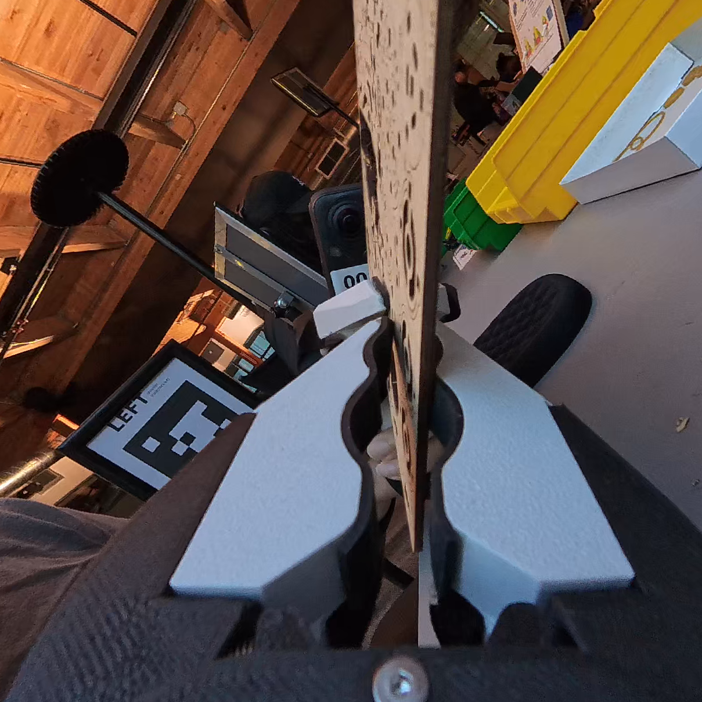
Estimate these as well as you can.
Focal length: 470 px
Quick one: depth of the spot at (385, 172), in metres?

approx. 0.127 metres

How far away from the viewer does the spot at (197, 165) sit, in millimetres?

approx. 5271 millimetres

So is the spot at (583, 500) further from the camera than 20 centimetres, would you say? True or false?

false

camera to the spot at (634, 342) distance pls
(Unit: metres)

approx. 0.227 metres

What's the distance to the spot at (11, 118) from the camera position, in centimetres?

approx. 359.0 centimetres

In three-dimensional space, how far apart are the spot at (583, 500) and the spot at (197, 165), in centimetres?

approx. 579.6 centimetres

